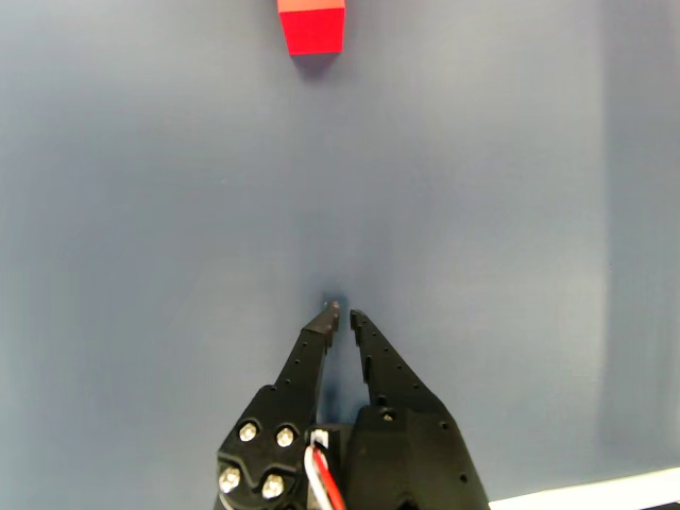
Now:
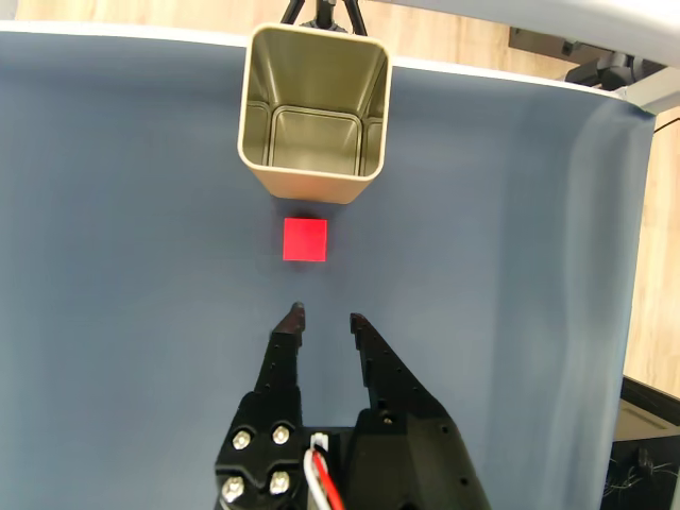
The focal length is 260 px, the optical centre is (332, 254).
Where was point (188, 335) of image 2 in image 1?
[158, 203]
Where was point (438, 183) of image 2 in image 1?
out of view
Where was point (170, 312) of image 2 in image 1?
[128, 172]
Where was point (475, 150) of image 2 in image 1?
out of view
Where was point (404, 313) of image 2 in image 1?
[483, 138]
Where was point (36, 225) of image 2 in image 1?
out of view
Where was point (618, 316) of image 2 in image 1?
out of view
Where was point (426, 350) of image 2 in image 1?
[526, 192]
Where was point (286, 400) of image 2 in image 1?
on the gripper
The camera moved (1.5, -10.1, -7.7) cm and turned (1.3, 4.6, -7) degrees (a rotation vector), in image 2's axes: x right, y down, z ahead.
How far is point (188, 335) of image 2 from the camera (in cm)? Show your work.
Match in image 1: (158, 203)
Lens distortion: small
Without the rotation = (158, 203) rotated by (-1.3, -4.6, 7) degrees = (135, 183)
Shift in y = 183 - 335 = -152 px
Pixels from centre = 183 - 254 = -71 px
Depth = (focal length * move down - pixels from centre * move ahead) / shift = (260 * (-10.1) - (-71) * (-7.7)) / (-152) = (-2626 - 546.7) / (-152) = -3172.7 / (-152) = 20.9 cm
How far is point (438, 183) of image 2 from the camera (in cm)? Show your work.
Match in image 1: out of view, so can't triangulate
Depth ≈ 22.5 cm
